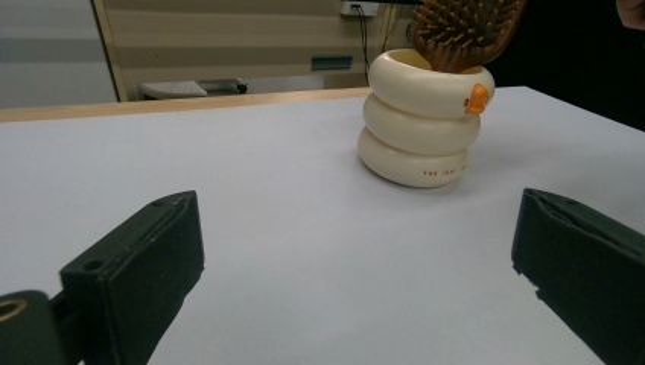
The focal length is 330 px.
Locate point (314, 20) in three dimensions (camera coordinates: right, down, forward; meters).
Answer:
(-0.039, -0.693, 1.406)

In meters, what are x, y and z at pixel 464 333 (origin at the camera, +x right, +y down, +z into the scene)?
(0.076, 0.082, 0.177)

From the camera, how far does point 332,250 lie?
22.0 centimetres

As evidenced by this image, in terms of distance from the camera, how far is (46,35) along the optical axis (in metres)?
1.047

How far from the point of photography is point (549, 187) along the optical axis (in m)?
0.314

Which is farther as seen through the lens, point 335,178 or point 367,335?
point 335,178

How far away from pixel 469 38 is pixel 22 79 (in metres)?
1.383

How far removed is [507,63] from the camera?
1084 mm

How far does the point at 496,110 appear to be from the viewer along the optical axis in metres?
0.486

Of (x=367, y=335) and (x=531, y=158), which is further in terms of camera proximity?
(x=531, y=158)

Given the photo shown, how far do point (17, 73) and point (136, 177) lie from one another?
1.198 metres

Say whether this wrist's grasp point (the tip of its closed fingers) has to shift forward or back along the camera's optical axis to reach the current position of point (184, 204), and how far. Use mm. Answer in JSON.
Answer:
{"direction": "back", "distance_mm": 31}

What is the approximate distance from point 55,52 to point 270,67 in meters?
0.757

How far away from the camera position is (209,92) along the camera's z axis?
196.1cm

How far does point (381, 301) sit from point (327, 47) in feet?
4.876

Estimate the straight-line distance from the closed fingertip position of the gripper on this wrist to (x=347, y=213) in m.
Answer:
0.143

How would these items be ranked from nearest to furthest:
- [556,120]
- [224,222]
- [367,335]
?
1. [367,335]
2. [224,222]
3. [556,120]

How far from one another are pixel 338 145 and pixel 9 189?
0.896 ft

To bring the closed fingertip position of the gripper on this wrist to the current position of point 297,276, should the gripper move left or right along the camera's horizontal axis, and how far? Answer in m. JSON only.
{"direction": "left", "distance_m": 0.025}

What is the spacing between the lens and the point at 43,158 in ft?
0.911

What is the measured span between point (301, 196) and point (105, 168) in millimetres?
167

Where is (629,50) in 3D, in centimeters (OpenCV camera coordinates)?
(70.7, -30.5, 76.0)

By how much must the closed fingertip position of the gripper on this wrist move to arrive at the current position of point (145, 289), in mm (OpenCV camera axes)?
(-45, 14, -48)

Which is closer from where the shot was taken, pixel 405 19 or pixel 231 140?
pixel 231 140

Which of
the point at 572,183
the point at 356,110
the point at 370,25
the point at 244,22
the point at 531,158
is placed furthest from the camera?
the point at 370,25

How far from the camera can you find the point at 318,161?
315 millimetres

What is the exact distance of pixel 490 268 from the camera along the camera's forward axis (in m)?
0.219
